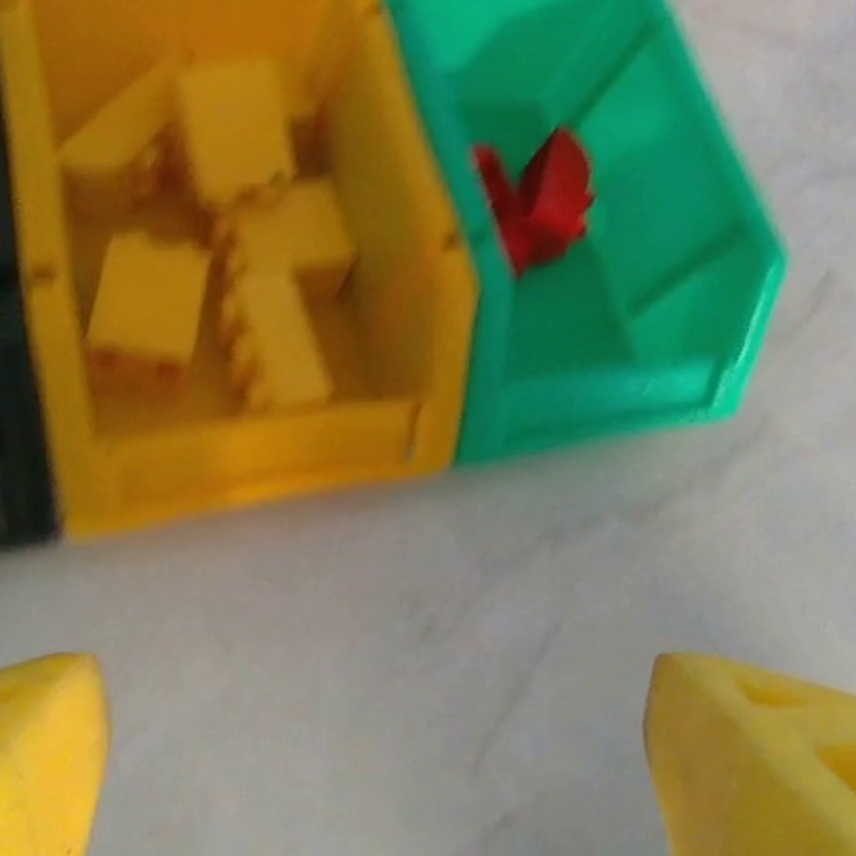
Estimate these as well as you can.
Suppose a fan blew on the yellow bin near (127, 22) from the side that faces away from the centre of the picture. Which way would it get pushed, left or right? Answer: right
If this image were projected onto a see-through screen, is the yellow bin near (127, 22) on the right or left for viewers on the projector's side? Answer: left
